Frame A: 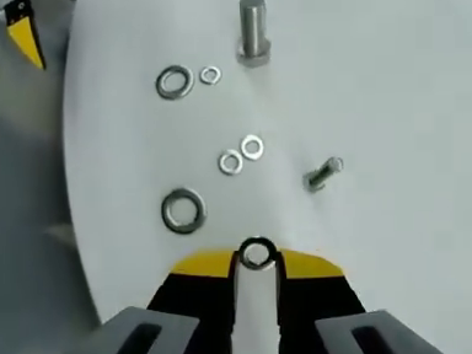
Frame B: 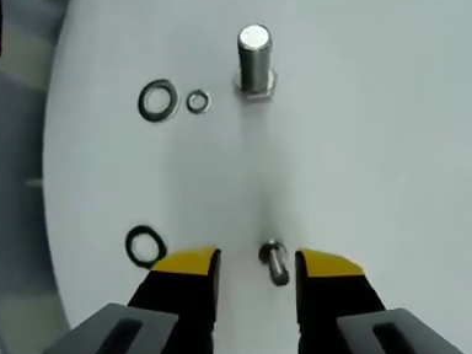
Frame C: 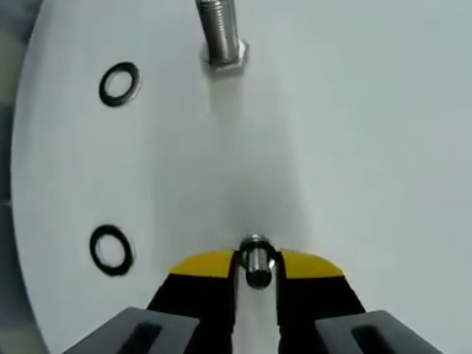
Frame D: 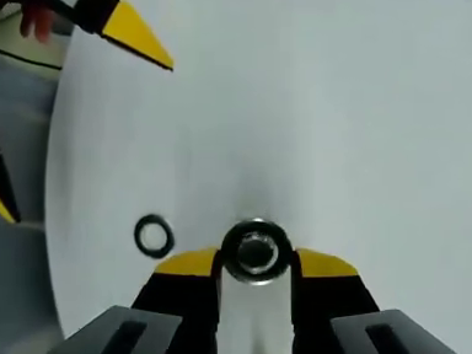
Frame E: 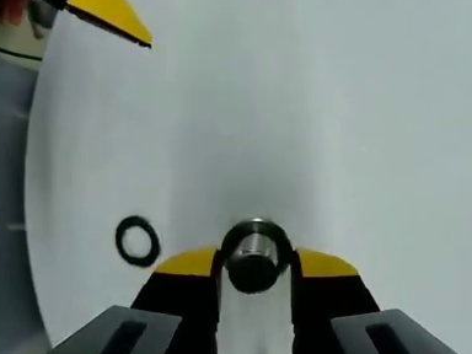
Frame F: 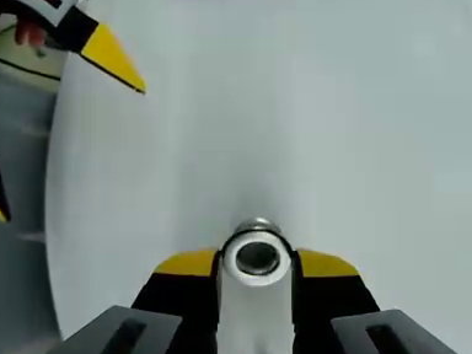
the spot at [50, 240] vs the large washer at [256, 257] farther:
spot at [50, 240]
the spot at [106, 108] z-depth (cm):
22
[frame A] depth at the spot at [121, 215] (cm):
20
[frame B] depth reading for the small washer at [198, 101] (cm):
19
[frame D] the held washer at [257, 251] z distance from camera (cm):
13
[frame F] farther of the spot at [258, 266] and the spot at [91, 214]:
spot at [91, 214]
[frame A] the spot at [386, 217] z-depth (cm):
18
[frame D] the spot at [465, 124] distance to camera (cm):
18
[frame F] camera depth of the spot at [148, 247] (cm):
20
